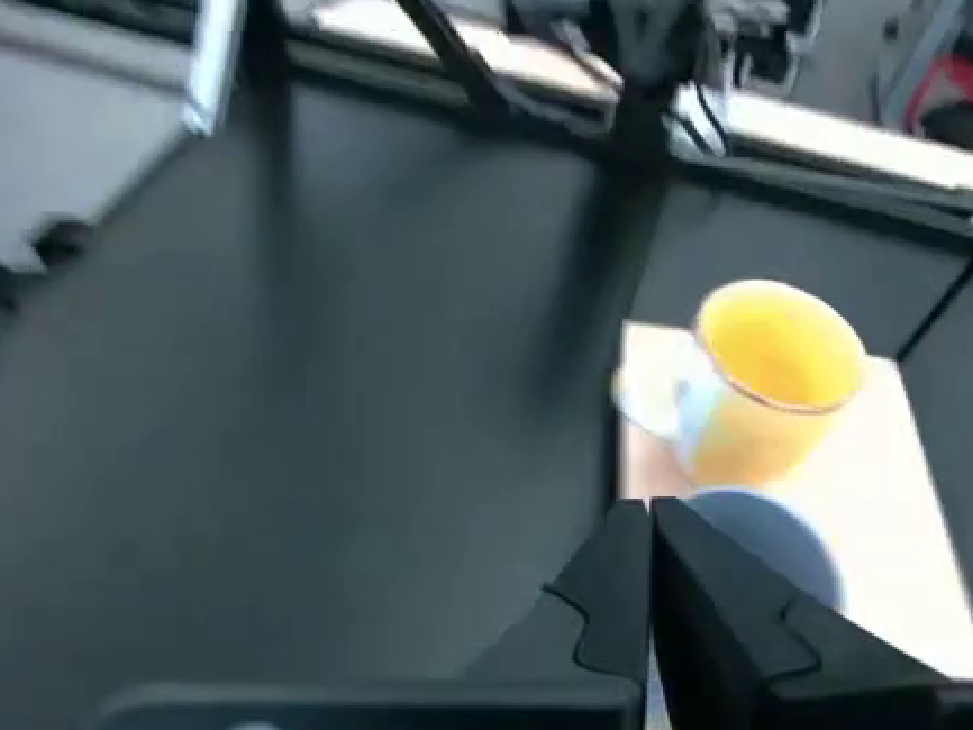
how far forward must the claw go to be level with the mug at <774, 369>
=> 274 mm
What lateral offset separates the mug at <774, 369> from the gripper's fingertips?
=> right 96 mm
